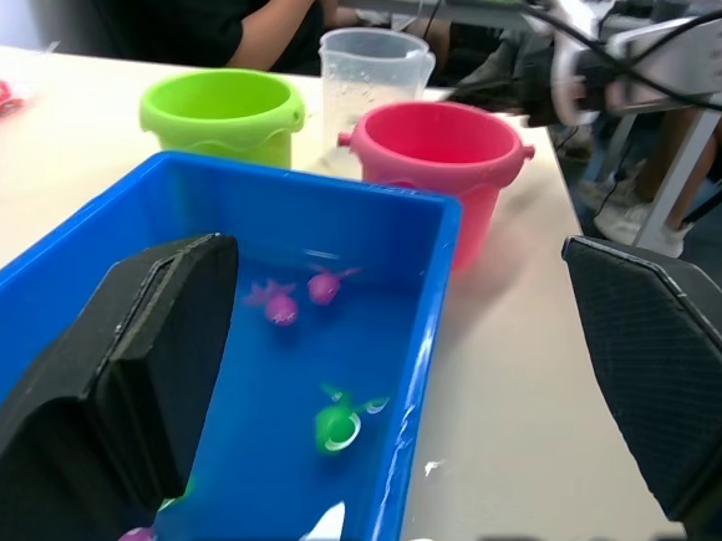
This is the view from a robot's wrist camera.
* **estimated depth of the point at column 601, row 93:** 36 cm
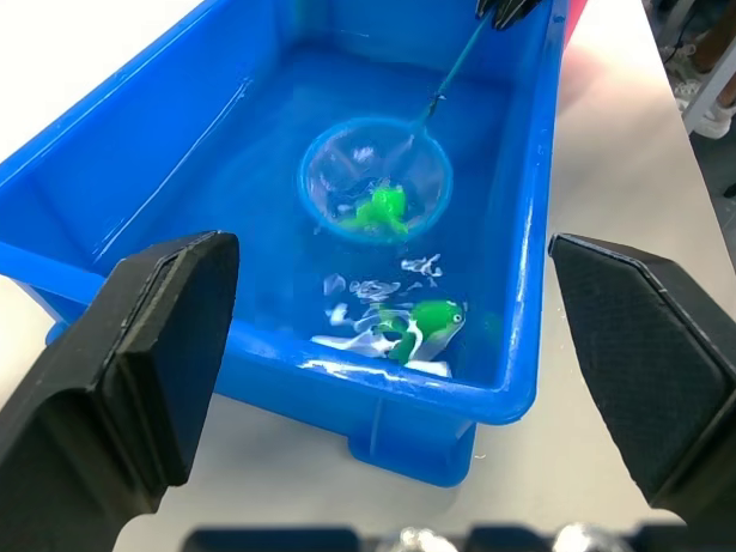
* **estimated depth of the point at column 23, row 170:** 17 cm
